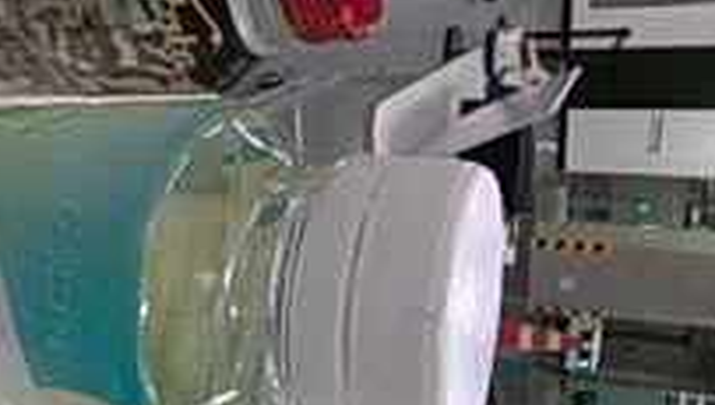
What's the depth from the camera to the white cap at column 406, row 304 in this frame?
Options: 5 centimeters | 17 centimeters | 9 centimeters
9 centimeters
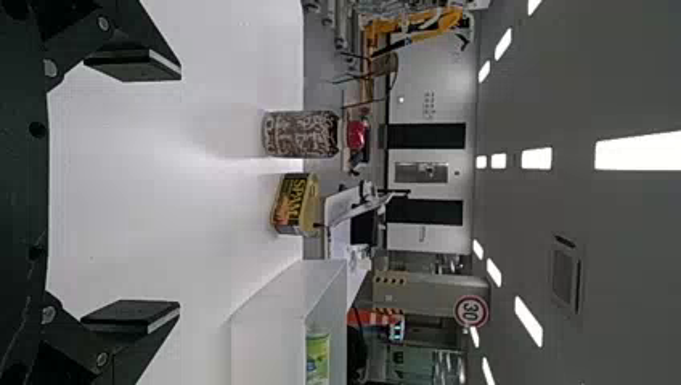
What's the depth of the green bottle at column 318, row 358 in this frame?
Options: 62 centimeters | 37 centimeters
62 centimeters
